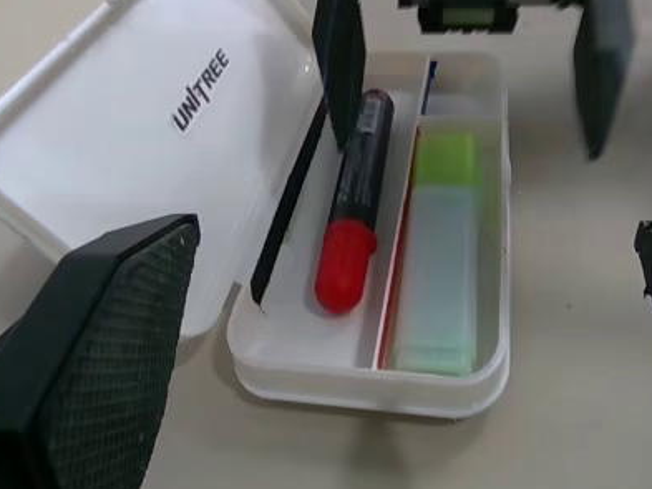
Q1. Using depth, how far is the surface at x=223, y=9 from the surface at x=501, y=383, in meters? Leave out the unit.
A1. 0.170

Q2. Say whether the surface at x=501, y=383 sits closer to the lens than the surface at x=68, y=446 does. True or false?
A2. false

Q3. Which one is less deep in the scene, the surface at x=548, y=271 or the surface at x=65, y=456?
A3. surface at x=65, y=456

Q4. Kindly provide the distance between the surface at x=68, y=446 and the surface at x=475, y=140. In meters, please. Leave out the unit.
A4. 0.221

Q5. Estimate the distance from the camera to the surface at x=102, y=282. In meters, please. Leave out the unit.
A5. 0.073

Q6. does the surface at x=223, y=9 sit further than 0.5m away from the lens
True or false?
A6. false

